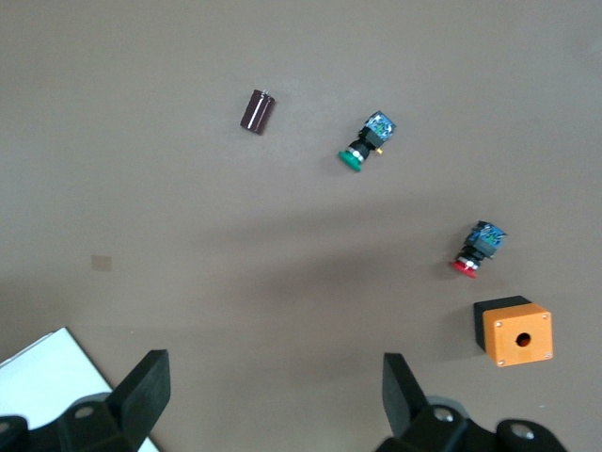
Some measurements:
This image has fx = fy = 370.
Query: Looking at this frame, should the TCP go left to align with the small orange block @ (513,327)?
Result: no
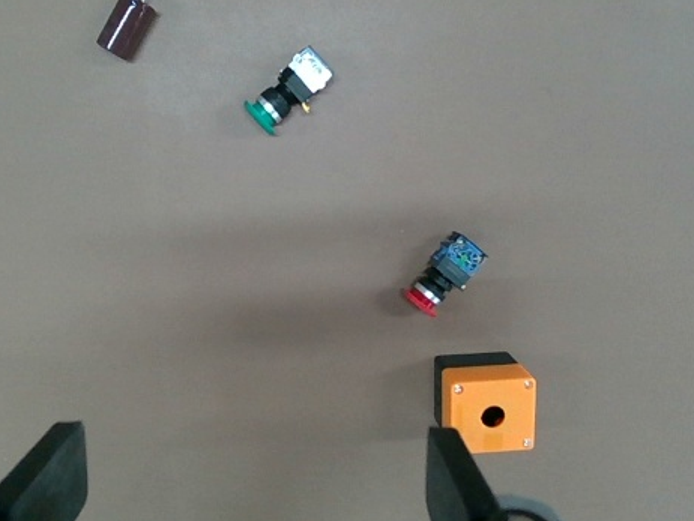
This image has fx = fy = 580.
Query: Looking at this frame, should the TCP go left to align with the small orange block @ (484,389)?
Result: no
